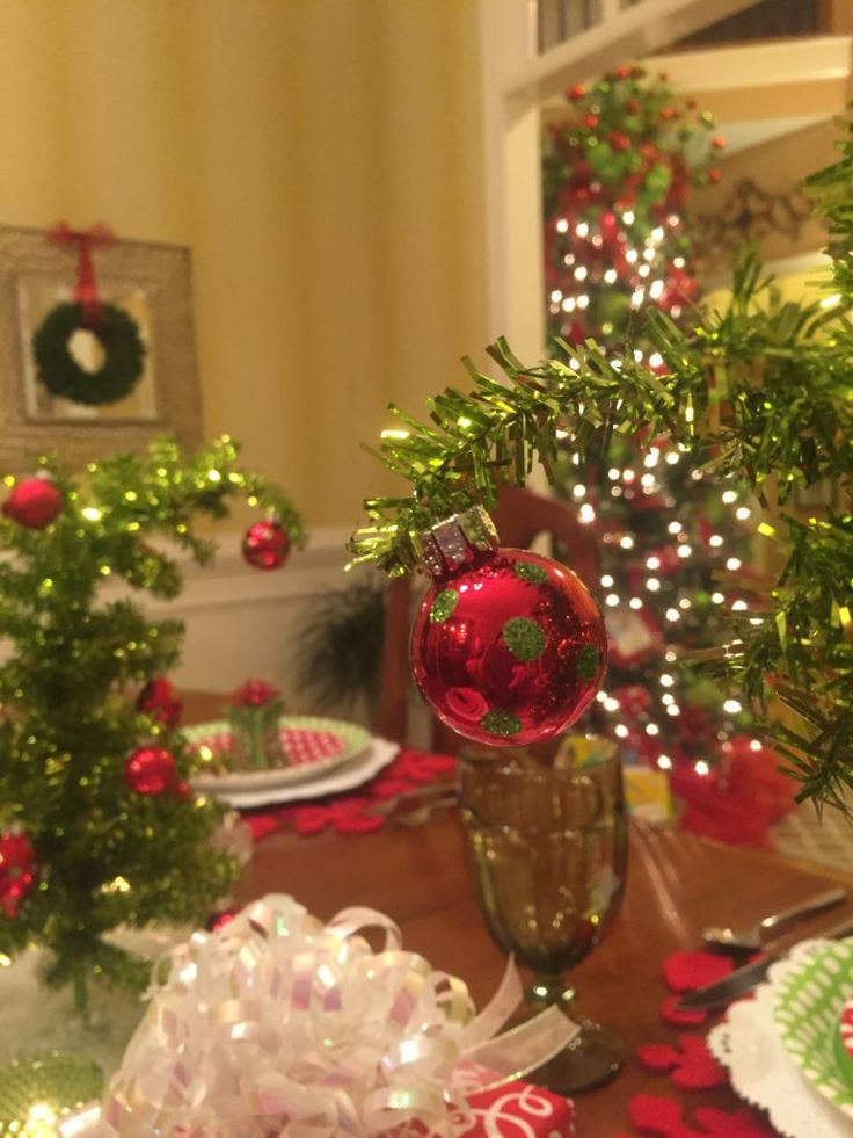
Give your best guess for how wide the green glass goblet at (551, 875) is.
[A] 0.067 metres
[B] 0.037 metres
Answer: [A]
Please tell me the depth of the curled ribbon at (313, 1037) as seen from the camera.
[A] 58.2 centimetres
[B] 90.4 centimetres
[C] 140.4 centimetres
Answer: [A]
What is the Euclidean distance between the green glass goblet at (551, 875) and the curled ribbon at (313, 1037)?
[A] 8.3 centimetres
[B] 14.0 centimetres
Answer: [B]
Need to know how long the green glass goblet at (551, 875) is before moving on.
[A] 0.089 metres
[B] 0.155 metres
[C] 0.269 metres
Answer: [B]
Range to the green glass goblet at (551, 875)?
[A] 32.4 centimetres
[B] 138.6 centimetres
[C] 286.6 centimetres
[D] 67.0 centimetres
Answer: [D]
